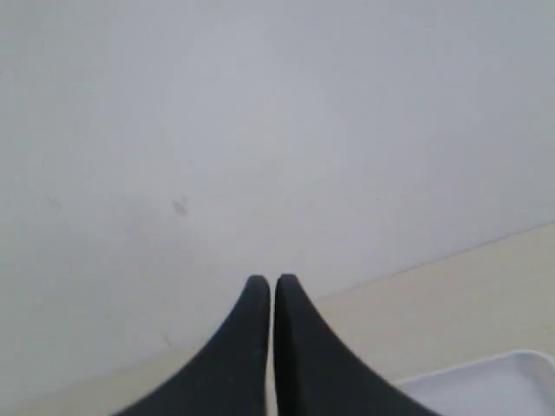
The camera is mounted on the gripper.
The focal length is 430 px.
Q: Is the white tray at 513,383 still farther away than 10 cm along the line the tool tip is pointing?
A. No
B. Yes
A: B
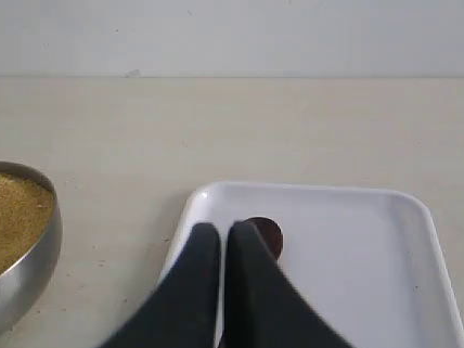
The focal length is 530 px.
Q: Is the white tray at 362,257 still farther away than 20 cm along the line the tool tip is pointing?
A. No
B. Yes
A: B
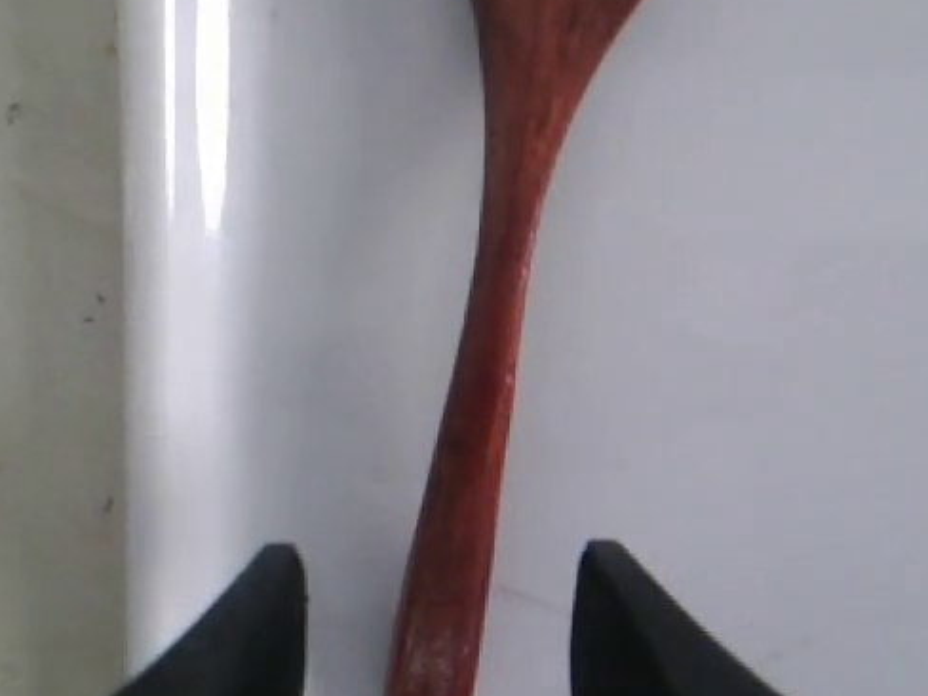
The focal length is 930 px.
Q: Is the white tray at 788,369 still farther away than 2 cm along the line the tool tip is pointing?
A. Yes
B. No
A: A
